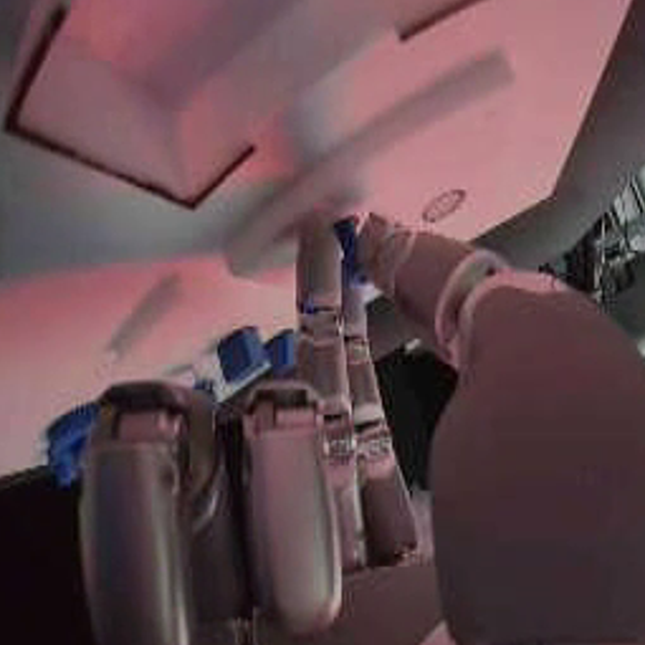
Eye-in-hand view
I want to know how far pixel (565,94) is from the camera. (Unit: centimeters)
10.6 cm
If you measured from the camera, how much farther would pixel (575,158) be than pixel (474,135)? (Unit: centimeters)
5.5 cm
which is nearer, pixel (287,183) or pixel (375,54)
pixel (375,54)
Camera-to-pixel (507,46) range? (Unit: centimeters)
7.9 cm
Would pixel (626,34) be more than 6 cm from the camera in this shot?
yes
